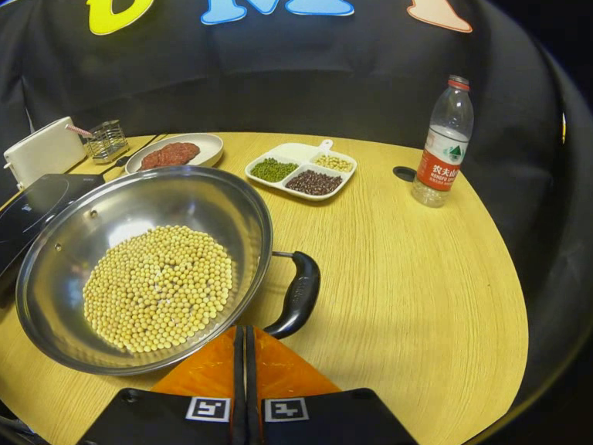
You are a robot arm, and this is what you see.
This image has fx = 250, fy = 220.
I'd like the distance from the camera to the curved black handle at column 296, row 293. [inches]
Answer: Along the camera's viewing axis, the curved black handle at column 296, row 293 is 6 in out.
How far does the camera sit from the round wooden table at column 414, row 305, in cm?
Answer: The camera sees the round wooden table at column 414, row 305 at a depth of 23 cm.
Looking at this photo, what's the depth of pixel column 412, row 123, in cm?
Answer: Relative to the camera, pixel column 412, row 123 sits at a depth of 51 cm.
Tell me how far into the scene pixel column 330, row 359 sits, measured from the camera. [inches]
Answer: Relative to the camera, pixel column 330, row 359 sits at a depth of 7 in.
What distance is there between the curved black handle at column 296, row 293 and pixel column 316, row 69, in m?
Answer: The curved black handle at column 296, row 293 and pixel column 316, row 69 are 0.54 m apart.
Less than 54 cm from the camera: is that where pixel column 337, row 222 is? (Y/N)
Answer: Y
